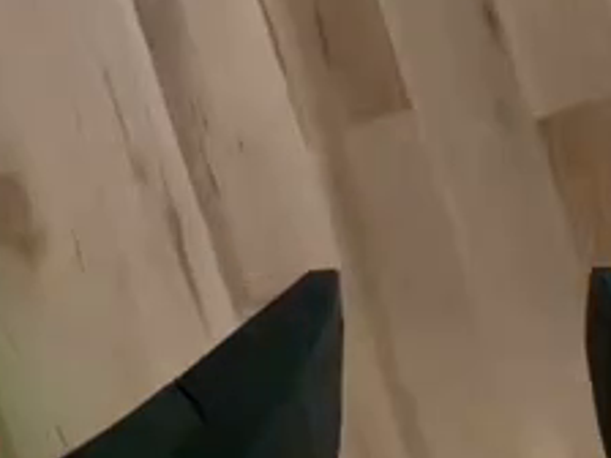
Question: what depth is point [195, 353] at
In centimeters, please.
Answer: 33.8 cm

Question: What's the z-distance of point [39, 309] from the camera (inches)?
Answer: 13.2 in

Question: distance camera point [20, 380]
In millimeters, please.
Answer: 335 mm

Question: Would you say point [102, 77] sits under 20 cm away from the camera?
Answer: no

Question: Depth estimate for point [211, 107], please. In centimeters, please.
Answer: 33.5 cm

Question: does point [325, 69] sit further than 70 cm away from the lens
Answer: no

